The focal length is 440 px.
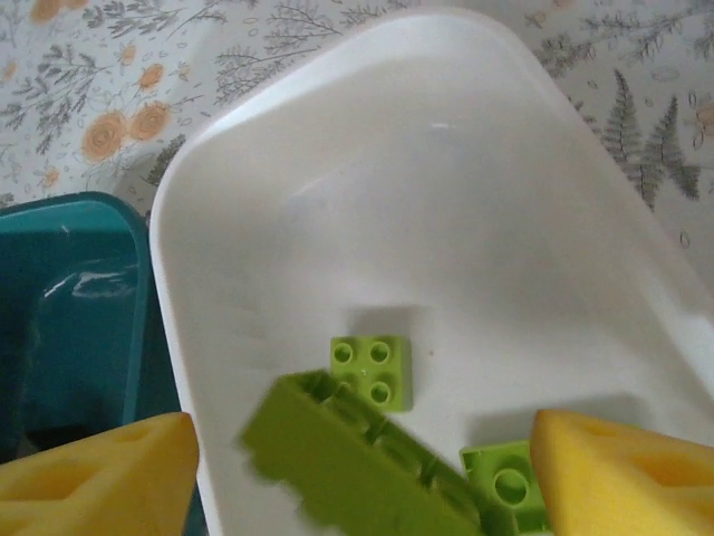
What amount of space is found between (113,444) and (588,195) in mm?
149

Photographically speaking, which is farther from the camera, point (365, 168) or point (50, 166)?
point (50, 166)

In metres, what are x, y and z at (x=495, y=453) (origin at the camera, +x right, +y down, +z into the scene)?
(0.052, 0.071, 0.165)

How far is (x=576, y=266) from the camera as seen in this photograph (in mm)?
180

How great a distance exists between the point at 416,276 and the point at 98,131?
265mm

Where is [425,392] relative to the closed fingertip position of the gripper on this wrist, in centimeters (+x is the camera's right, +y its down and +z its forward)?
(2.7, 1.9, 9.7)

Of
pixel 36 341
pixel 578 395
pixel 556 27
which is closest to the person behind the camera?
pixel 578 395

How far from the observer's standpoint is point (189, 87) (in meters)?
0.295

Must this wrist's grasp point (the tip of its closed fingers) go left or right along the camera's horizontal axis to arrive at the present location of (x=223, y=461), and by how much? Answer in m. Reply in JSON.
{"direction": "left", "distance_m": 0.050}

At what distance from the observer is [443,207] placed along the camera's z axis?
8.27 inches

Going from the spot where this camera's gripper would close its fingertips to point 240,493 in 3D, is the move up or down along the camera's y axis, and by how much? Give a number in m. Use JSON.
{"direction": "down", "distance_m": 0.044}

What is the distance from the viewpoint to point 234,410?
0.172 meters

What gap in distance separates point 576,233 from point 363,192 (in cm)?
10.3

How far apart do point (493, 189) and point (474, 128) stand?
0.101ft

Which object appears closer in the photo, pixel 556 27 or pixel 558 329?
pixel 558 329

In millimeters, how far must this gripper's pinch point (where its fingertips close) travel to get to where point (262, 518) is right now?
91

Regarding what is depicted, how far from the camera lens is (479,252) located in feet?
0.653

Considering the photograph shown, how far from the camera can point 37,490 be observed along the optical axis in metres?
0.068

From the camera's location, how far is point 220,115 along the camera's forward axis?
0.618ft

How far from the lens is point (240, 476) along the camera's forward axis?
0.157 metres

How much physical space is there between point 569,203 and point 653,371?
6.8 centimetres

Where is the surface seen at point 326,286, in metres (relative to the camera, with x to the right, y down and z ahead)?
(-0.017, 0.009, 0.219)

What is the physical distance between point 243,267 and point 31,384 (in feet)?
0.544

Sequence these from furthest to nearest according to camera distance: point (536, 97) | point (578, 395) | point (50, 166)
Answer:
point (50, 166) → point (578, 395) → point (536, 97)

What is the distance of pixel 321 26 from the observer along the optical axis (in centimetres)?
27.0

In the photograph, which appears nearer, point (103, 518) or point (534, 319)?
point (103, 518)

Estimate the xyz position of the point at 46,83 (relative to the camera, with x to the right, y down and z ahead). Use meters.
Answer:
(-0.257, -0.151, 0.353)
